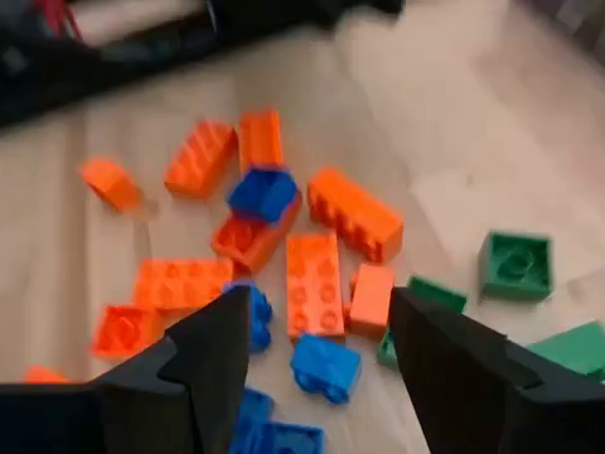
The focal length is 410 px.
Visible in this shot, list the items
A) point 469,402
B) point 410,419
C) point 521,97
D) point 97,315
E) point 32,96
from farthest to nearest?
point 32,96 → point 521,97 → point 97,315 → point 410,419 → point 469,402

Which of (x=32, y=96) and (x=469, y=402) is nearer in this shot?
(x=469, y=402)

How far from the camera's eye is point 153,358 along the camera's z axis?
63 millimetres

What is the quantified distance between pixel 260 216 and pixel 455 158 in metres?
0.147

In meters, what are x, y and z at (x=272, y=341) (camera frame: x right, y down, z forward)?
(-0.018, 0.068, 0.242)

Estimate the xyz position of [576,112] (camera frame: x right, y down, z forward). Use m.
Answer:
(0.195, -0.082, 0.297)

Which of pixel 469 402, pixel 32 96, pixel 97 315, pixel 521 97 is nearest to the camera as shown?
pixel 469 402

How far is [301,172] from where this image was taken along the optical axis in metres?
0.306

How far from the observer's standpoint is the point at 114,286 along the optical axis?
277mm

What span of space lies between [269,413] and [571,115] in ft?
0.941

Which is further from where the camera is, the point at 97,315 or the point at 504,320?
the point at 97,315

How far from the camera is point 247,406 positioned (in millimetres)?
208

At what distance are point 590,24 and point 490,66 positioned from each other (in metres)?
0.070

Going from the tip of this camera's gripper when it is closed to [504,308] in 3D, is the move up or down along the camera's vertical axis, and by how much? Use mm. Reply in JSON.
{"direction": "down", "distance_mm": 27}

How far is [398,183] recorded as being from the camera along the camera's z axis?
288 millimetres

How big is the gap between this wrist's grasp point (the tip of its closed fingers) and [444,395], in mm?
40

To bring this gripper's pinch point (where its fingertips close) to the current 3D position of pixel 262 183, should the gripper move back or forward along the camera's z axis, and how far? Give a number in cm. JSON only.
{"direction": "forward", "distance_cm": 14.1}

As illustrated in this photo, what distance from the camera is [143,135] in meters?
0.354

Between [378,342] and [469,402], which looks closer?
[469,402]

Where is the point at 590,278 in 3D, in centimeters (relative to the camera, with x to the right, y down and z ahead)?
(16.2, 2.9, 23.5)

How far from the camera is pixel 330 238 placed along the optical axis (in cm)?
24.9

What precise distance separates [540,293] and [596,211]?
0.081m

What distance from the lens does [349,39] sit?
38.0cm

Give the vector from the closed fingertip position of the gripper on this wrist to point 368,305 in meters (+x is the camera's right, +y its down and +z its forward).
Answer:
(0.028, 0.022, 0.104)

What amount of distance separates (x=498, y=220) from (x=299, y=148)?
0.150 m

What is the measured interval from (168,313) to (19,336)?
0.113 meters

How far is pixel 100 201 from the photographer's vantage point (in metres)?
0.320
